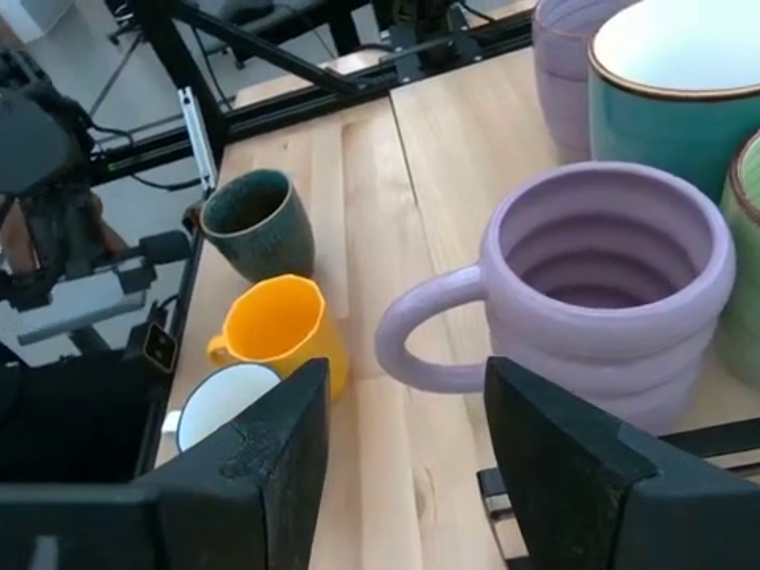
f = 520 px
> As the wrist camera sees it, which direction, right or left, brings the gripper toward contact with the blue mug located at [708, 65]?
right
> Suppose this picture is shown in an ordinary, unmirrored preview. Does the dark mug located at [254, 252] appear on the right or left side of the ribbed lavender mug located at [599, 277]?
left
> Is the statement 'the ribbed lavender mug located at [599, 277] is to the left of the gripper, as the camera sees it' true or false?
false
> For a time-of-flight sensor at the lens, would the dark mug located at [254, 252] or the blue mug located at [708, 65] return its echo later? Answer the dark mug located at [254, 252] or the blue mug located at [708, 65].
the dark mug
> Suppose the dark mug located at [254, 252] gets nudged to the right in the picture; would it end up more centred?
yes
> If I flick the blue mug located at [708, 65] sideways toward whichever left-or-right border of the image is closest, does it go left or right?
right
